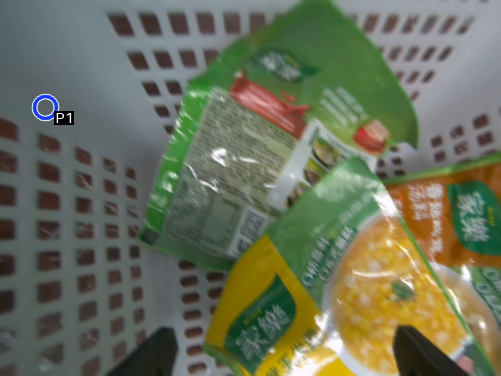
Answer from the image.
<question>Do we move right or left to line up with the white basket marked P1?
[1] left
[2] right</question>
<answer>1</answer>
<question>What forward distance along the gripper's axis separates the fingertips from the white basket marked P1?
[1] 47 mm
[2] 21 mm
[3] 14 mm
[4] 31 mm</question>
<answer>4</answer>
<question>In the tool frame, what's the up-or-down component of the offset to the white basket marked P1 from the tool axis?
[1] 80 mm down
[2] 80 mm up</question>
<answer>2</answer>
